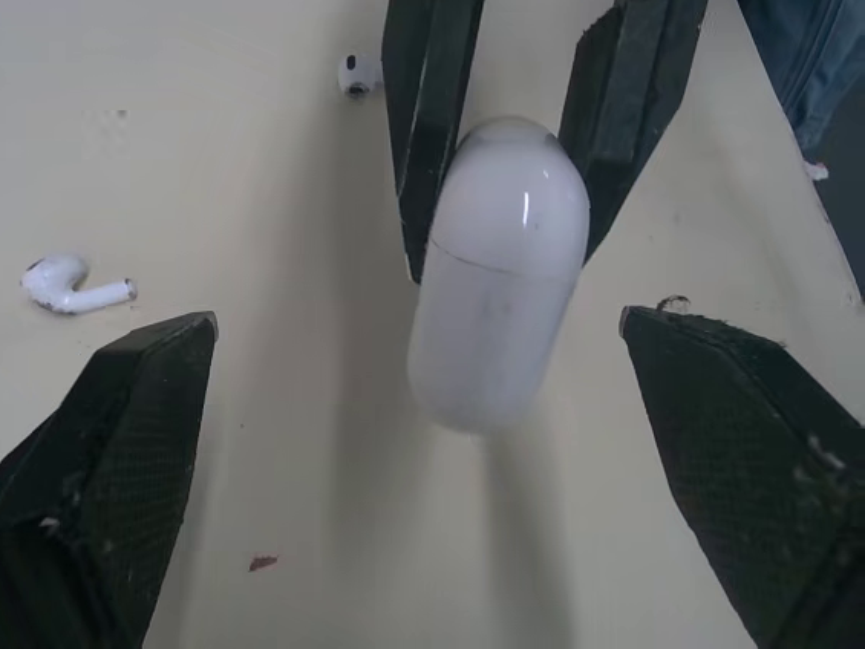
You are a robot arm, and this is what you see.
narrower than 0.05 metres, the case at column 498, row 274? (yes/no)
Yes.

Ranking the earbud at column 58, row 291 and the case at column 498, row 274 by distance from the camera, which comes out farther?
The earbud.

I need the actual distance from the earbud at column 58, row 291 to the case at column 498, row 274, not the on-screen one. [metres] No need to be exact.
Approx. 0.14 metres.

